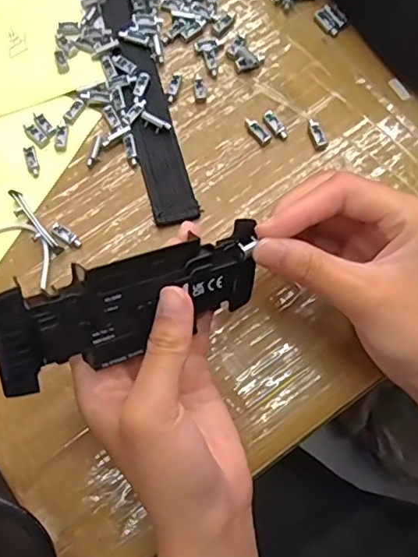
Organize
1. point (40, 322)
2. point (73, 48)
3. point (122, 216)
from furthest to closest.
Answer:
point (73, 48), point (122, 216), point (40, 322)

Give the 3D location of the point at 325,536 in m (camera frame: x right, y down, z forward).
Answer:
(0.097, 0.216, 0.432)

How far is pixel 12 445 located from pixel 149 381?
100 mm

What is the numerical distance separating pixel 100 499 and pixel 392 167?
0.24m

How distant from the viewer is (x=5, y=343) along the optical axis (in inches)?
7.39

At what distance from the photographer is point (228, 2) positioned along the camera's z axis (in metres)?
0.35

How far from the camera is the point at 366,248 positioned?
0.859 feet

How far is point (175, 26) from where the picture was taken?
344 mm

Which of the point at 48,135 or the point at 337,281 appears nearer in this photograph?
the point at 337,281

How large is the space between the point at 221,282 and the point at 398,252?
76 mm

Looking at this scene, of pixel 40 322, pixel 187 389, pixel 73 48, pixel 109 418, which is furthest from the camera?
pixel 73 48

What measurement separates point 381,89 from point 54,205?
0.20 m

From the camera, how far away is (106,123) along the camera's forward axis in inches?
12.55

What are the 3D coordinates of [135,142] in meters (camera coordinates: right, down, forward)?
(-0.044, -0.078, 0.314)

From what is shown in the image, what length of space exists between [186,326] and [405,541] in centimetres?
34.1

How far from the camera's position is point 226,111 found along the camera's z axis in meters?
0.33

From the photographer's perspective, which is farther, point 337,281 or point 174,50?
point 174,50

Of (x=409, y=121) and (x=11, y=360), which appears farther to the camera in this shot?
(x=409, y=121)

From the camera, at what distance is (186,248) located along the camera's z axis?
0.724 ft

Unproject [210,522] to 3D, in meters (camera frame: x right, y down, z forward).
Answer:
(0.001, 0.100, 0.208)

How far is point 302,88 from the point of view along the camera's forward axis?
33.4 centimetres

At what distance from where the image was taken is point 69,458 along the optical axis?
254mm

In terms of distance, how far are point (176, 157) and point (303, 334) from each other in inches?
4.90
